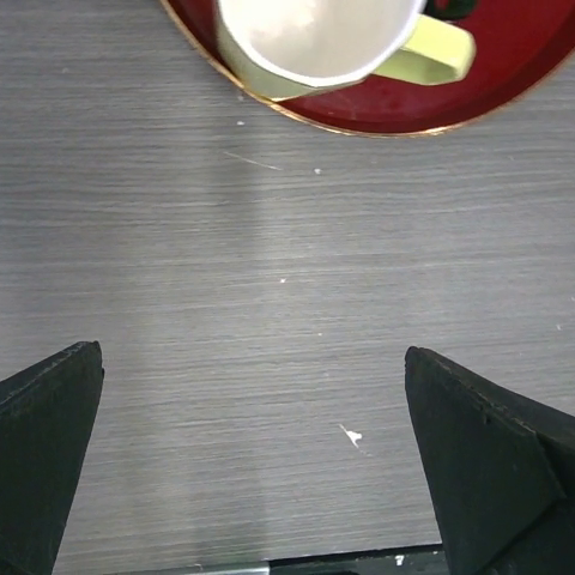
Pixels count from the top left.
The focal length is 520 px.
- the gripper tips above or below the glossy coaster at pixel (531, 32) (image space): Below.
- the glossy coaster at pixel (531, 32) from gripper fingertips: 29.3 centimetres.
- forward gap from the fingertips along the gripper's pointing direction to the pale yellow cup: 21.6 centimetres.
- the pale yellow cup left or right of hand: Right.
